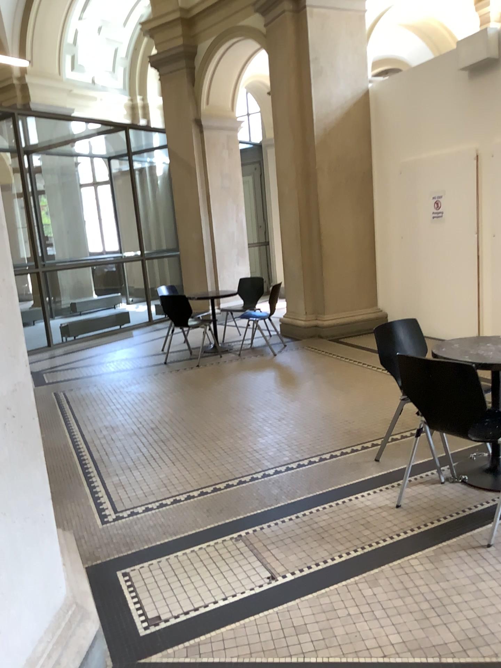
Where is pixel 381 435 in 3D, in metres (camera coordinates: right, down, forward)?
(0.88, 0.70, 3.74)

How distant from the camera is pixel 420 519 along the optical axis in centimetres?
266

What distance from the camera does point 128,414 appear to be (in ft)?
15.2

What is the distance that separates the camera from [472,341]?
10.1 feet

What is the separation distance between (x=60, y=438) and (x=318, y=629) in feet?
8.84

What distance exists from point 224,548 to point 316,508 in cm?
54

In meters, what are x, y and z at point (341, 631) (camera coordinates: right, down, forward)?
(0.32, 1.07, 1.98)

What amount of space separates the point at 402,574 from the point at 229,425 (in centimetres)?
209

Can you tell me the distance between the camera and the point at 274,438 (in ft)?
12.6

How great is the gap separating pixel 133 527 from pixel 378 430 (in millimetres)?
1846

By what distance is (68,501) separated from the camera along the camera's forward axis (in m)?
3.12

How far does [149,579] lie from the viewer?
7.77 feet

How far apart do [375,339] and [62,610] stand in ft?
7.40

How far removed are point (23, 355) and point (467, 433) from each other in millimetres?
1903

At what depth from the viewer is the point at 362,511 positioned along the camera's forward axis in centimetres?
277

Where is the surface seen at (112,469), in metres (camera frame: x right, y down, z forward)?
(-0.89, 0.88, 3.53)

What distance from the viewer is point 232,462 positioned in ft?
11.6

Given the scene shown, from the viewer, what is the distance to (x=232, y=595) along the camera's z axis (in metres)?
2.22
